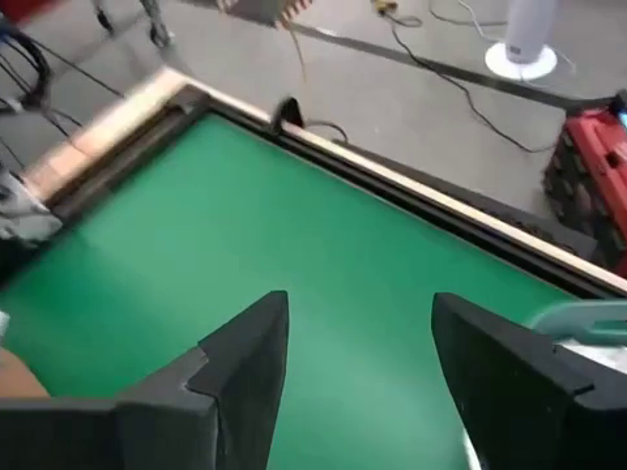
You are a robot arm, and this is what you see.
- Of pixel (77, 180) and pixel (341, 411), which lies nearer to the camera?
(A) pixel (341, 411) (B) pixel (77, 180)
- (A) pixel (341, 411)
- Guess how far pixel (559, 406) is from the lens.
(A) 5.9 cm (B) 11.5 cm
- (A) 5.9 cm
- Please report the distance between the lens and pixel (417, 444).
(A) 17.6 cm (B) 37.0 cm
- (B) 37.0 cm
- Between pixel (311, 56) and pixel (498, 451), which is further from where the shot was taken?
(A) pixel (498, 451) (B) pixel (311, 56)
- (B) pixel (311, 56)
